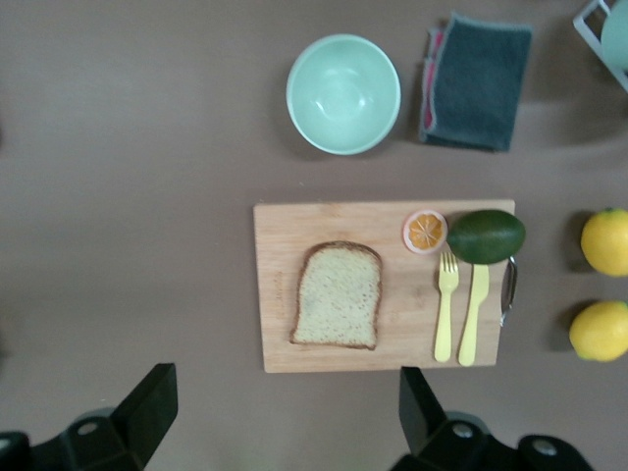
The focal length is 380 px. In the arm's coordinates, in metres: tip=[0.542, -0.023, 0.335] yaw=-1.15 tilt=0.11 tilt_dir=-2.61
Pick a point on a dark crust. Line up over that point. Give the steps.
Dark crust: at (337, 244)
Going straight down, the gripper lands at: (302, 226)
Error right in the picture ≈ 0.044 m
Error up in the picture ≈ -0.023 m
Picture right, in the arm's axes = (cos(yaw), sin(yaw)) = (cos(-1.15), sin(-1.15)) = (0.408, -0.913)
Picture up, in the arm's axes = (-sin(yaw), cos(yaw)) = (0.913, 0.408)
Move = error right × picture right + error up × picture up = 0.044 × (0.408, -0.913) + (-0.023) × (0.913, 0.408) = (-0.003, -0.050) m
Goal = tip + move = (0.542, -0.023) + (-0.003, -0.050) = (0.539, -0.073) m
Distance to move = √((-0.003)² + (-0.050)²) = 0.050 m
Lined up before the move (within 0.02 m)? 0.050 ≥ 0.02, so no
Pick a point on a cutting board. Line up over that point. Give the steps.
Cutting board: at (288, 230)
Going straight down, the gripper lands at: (302, 226)
Error right in the picture ≈ -0.016 m
Error up in the picture ≈ -0.004 m
Picture right, in the arm's axes = (cos(yaw), sin(yaw)) = (cos(-1.15), sin(-1.15)) = (0.408, -0.913)
Picture up, in the arm's axes = (-sin(yaw), cos(yaw)) = (0.913, 0.408)
Move = error right × picture right + error up × picture up = -0.016 × (0.408, -0.913) + (-0.004) × (0.913, 0.408) = (-0.010, 0.013) m
Goal = tip + move = (0.542, -0.023) + (-0.010, 0.013) = (0.532, -0.010) m
Distance to move = √((-0.010)² + 0.013²) = 0.016 m
Lined up before the move (within 0.02 m)? 0.016 < 0.02, so yes
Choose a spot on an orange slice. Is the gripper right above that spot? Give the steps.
Orange slice: at (426, 225)
Going straight down, the gripper lands at: (302, 226)
Error right in the picture ≈ 0.156 m
Error up in the picture ≈ 0.001 m
Picture right, in the arm's axes = (cos(yaw), sin(yaw)) = (cos(-1.15), sin(-1.15)) = (0.408, -0.913)
Picture up, in the arm's axes = (-sin(yaw), cos(yaw)) = (0.913, 0.408)
Move = error right × picture right + error up × picture up = 0.156 × (0.408, -0.913) + 0.001 × (0.913, 0.408) = (0.065, -0.142) m
Goal = tip + move = (0.542, -0.023) + (0.065, -0.142) = (0.607, -0.165) m
Distance to move = √(0.065² + (-0.142)²) = 0.156 m
Lined up (within 0.02 m)? 0.156 ≥ 0.02, so no
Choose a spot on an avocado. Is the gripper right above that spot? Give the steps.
Avocado: at (487, 235)
Going straight down, the gripper lands at: (302, 226)
Error right in the picture ≈ 0.209 m
Error up in the picture ≈ 0.000 m
Picture right, in the arm's axes = (cos(yaw), sin(yaw)) = (cos(-1.15), sin(-1.15)) = (0.408, -0.913)
Picture up, in the arm's axes = (-sin(yaw), cos(yaw)) = (0.913, 0.408)
Move = error right × picture right + error up × picture up = 0.209 × (0.408, -0.913) + 0.000 × (0.913, 0.408) = (0.085, -0.191) m
Goal = tip + move = (0.542, -0.023) + (0.085, -0.191) = (0.627, -0.214) m
Distance to move = √(0.085² + (-0.191)²) = 0.209 m
Lined up (within 0.02 m)? 0.209 ≥ 0.02, so no
